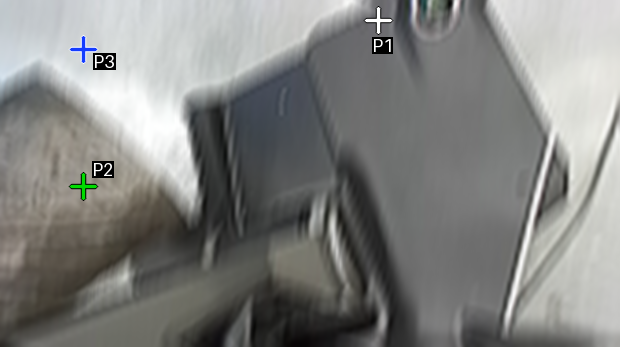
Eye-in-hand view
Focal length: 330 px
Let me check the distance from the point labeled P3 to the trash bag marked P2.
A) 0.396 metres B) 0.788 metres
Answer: B
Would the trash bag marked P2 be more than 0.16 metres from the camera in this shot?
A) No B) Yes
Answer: B
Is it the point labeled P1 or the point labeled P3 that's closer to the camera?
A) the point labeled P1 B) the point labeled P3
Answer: A
